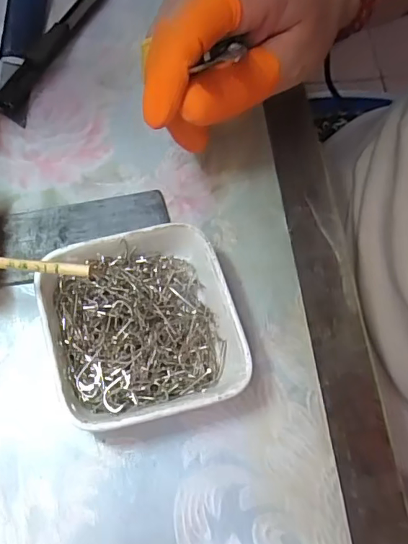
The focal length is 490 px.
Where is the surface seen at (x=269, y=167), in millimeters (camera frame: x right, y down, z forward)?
(31, -54, 276)

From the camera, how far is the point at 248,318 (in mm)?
245

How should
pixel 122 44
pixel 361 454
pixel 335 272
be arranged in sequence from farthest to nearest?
pixel 122 44 > pixel 335 272 > pixel 361 454

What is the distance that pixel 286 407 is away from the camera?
231mm

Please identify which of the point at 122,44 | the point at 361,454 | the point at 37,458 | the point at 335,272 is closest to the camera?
the point at 37,458

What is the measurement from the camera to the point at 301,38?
0.718 feet

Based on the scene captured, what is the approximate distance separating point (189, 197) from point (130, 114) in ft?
0.195

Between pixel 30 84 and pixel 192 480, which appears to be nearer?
pixel 192 480

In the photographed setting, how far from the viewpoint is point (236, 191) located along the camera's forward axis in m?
0.268

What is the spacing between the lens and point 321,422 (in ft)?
0.757

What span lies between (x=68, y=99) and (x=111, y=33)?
0.052m

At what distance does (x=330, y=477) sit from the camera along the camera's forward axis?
0.729 feet

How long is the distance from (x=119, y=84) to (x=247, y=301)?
14.4cm

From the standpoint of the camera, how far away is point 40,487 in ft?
0.648

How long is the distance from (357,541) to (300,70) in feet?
0.647

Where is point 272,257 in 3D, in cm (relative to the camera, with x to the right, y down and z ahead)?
(3.0, -0.6, 25.8)

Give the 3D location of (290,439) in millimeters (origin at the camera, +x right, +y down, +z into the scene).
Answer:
(35, 75, 225)

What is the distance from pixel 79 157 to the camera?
0.853ft

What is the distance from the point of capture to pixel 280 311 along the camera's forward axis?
0.249m

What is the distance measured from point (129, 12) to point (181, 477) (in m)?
0.260

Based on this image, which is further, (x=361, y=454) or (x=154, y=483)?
(x=361, y=454)

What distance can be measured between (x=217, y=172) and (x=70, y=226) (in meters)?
0.083

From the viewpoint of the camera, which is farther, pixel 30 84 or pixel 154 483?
pixel 30 84
